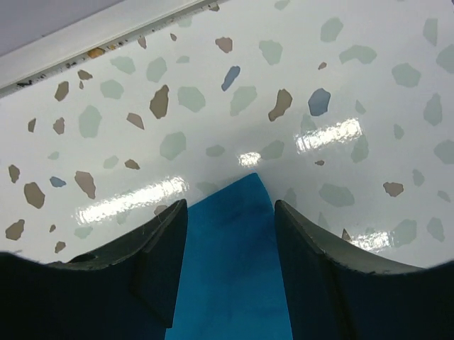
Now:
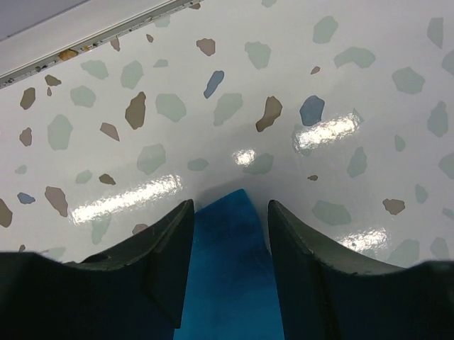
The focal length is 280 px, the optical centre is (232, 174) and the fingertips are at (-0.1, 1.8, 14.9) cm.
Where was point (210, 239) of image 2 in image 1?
[225, 218]
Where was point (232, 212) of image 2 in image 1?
[245, 194]
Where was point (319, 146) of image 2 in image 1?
[325, 134]
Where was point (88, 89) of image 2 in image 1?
[116, 83]
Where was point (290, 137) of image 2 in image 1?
[299, 125]
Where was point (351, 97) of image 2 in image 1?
[354, 90]
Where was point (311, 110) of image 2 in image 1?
[318, 101]
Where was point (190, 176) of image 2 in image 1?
[208, 161]
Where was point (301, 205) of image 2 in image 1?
[309, 188]
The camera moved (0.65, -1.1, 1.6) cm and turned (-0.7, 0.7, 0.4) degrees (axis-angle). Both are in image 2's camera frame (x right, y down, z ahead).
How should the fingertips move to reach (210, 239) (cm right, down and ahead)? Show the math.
Same point in image 1: (225, 218)
Lens distortion: small
Without the rotation = (225, 218) rotated by (0.7, -0.7, -0.4) degrees = (222, 215)
Disparity in y = 215 - 239 = -24 px
Pixels from centre = 215 - 174 = 41 px
Depth = (focal length * move down - pixels from centre * move ahead) / disparity = (280 * (-1.1) - 41 * 1.6) / (-24) = (-308 - 65.6) / (-24) = -373.6 / (-24) = 15.6 cm
Right of the camera = (x - centre x) * depth / focal length = (210 - 232) * 15.6 / 280 = -1.2 cm
Down from the camera = (y - centre y) * depth / focal length = (239 - 174) * 15.6 / 280 = 3.6 cm
From the fingertips = (right, down, depth) - fingertips = (-1.2, 3.6, 15.6) - (-0.1, 1.8, 14.9) = (-1.1, 1.8, 0.7) cm
Between the fingers? maybe
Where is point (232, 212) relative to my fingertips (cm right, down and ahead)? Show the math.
Same point in image 1: (245, 194)
Lens distortion: small
Without the rotation = (245, 194) rotated by (0.7, -0.7, -0.4) degrees = (242, 190)
Disparity in y = 190 - 212 = -22 px
Pixels from centre = 190 - 174 = 16 px
Depth = (focal length * move down - pixels from centre * move ahead) / disparity = (280 * (-1.1) - 16 * 1.6) / (-22) = (-308 - 25.6) / (-22) = -333.6 / (-22) = 15.2 cm
Right of the camera = (x - centre x) * depth / focal length = (232 - 232) * 15.2 / 280 = 0.0 cm
Down from the camera = (y - centre y) * depth / focal length = (212 - 174) * 15.2 / 280 = 2.1 cm
From the fingertips = (right, down, depth) - fingertips = (0.0, 2.1, 15.2) - (-0.1, 1.8, 14.9) = (0.1, 0.3, 0.3) cm
Between the fingers? yes
